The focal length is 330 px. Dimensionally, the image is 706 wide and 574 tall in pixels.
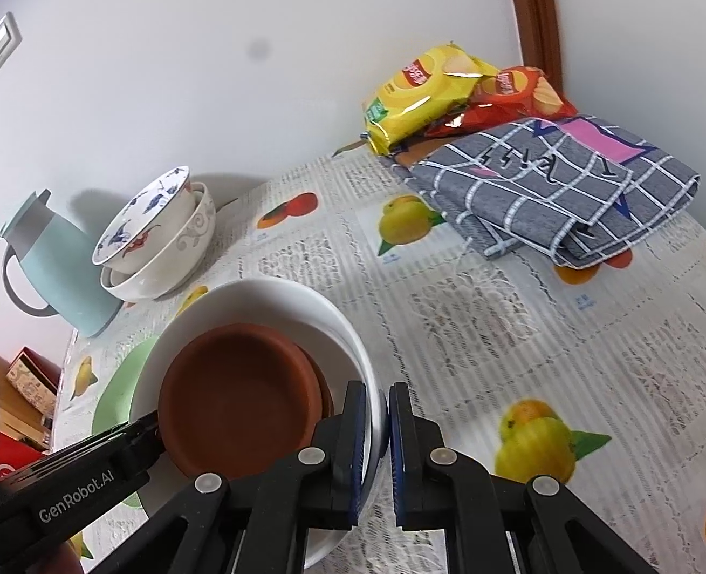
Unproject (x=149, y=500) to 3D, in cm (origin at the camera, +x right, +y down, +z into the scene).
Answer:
(-8.9, 8.8, 10.0)

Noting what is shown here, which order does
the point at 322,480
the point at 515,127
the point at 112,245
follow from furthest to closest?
the point at 112,245 → the point at 515,127 → the point at 322,480

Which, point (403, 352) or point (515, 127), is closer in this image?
point (403, 352)

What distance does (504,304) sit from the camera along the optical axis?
9.13 inches

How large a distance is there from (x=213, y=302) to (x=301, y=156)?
411 millimetres

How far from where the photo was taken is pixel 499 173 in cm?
27.7

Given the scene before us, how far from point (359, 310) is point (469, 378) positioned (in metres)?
0.107

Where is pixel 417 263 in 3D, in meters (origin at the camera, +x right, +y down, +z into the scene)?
(0.056, -0.020, 0.286)

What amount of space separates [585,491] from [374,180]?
0.379 metres

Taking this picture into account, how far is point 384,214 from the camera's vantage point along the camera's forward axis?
0.332m

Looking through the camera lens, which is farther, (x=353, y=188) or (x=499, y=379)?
(x=353, y=188)

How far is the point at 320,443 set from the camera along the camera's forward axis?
8.3 centimetres

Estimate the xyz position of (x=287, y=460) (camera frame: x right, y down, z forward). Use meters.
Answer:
(-0.017, 0.043, 0.074)

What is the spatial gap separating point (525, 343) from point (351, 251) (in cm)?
18.2

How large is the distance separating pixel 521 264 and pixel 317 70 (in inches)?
15.61

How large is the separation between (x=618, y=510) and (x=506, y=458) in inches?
3.38

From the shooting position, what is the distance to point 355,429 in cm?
8.6

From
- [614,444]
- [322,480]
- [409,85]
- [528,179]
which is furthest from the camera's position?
[409,85]

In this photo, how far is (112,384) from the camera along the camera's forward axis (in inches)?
10.30

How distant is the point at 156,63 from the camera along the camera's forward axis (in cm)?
33.2

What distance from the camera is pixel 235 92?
1.327ft

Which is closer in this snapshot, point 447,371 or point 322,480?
point 322,480

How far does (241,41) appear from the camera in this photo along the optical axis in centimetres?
35.5
